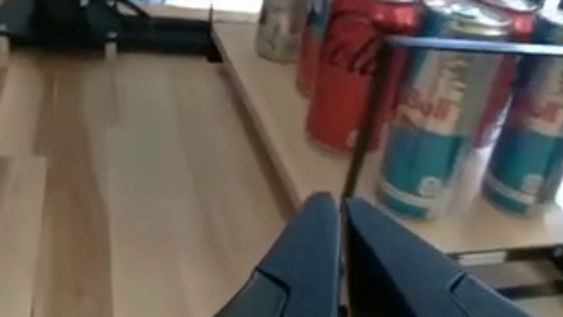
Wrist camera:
Of the two, pixel (414, 114) and pixel (2, 157), which one is farther back? -> pixel (2, 157)
Estimate how far pixel (138, 239) lies from pixel (414, 114) in the physical scene. Answer in m. -> about 0.197 m
How far into the scene is pixel (174, 192), counting from the camera (m)? -> about 0.457 m
ok so pixel (342, 269) and pixel (506, 77), which one is further away from the camera in this shot -> pixel (506, 77)
camera to pixel (138, 239) distance pls
Answer in m. -> about 0.406 m
